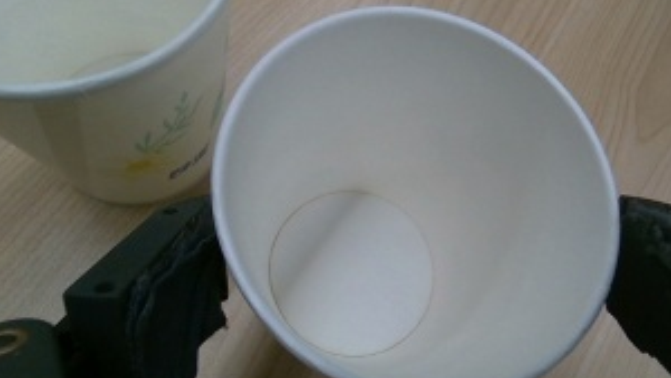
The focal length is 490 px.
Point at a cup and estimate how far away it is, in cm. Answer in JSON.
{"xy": [414, 191], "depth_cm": 14.6}
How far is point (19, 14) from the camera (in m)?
0.127
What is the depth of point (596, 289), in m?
0.077
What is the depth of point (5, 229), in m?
0.142
